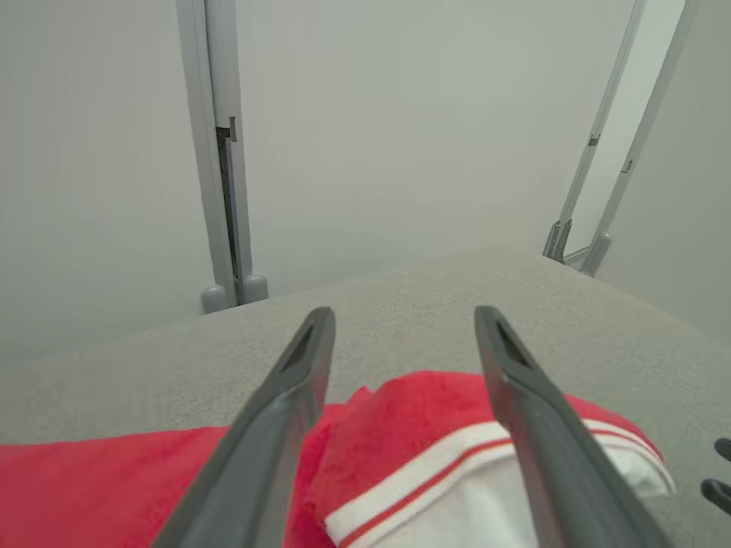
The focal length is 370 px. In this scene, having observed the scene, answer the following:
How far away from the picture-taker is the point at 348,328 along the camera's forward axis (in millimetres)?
389

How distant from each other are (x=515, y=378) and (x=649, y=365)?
42.6 centimetres

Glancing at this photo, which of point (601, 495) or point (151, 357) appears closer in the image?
point (601, 495)

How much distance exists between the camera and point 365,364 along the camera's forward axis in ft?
1.11

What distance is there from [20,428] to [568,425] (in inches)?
12.75

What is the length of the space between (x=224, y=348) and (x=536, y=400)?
0.32 metres

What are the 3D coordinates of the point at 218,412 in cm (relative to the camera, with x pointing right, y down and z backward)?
(-10.3, 9.7, -27.1)

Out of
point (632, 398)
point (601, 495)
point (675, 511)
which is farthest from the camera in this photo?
point (632, 398)

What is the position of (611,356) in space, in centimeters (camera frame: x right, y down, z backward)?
(28.4, 9.5, -39.4)

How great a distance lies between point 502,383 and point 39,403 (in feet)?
1.07

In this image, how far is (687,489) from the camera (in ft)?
0.85

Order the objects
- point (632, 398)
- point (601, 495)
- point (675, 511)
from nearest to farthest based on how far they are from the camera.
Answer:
point (601, 495), point (675, 511), point (632, 398)

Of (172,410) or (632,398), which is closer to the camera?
(172,410)

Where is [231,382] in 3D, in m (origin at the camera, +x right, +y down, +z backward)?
(-0.103, 0.084, -0.299)

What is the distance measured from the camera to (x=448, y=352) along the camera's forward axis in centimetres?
37.0

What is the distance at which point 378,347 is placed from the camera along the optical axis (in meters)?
0.36

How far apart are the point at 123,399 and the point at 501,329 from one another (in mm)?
290

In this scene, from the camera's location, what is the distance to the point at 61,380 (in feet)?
0.97

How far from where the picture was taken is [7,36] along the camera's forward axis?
332mm

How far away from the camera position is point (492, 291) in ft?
1.58

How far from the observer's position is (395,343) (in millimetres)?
376

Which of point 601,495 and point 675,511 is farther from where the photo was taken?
point 675,511

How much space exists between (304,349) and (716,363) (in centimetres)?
54.1
